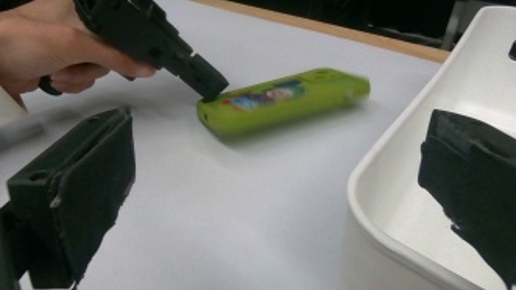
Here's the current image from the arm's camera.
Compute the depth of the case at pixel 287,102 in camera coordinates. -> Looks like 28.7cm.
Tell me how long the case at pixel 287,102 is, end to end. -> I'd guess 15.5cm.
